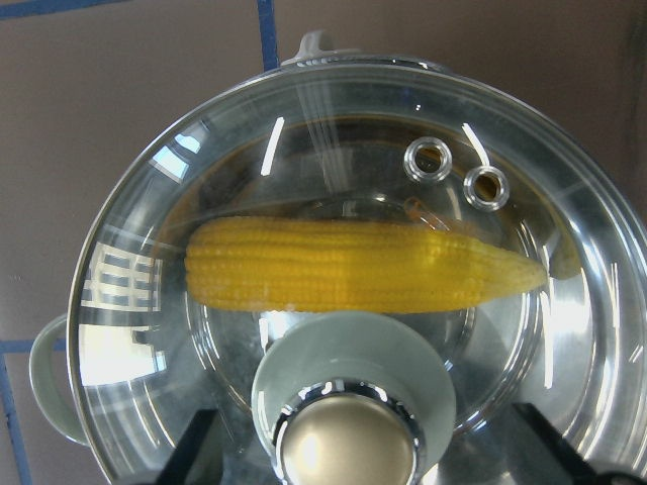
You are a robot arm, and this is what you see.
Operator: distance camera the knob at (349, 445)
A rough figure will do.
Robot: 5 inches
